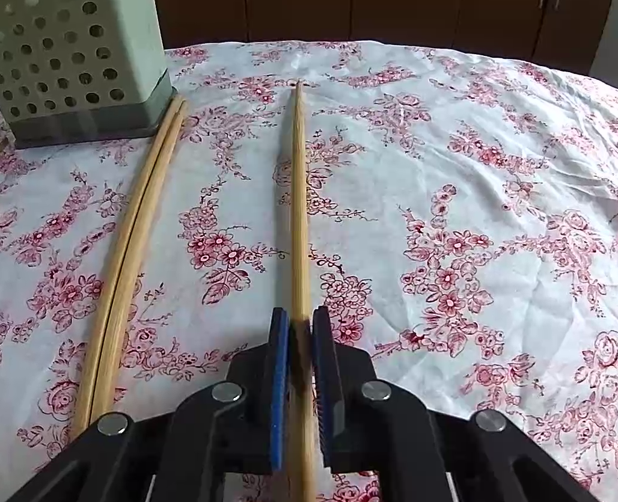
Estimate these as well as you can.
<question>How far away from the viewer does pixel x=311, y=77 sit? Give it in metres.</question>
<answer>0.249 meters</answer>
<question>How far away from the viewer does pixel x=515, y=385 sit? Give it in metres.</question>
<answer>0.117 meters</answer>
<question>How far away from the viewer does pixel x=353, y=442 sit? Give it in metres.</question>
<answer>0.072 meters</answer>
